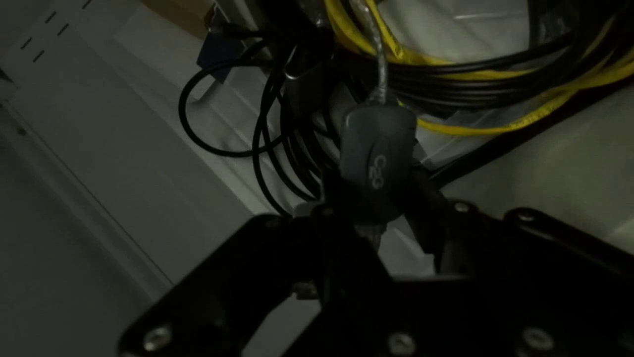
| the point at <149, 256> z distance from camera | 39 cm |
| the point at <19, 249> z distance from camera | 37 cm |
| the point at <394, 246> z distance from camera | 35 cm |
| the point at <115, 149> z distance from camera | 40 cm |
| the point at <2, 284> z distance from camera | 34 cm |
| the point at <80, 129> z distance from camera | 41 cm |
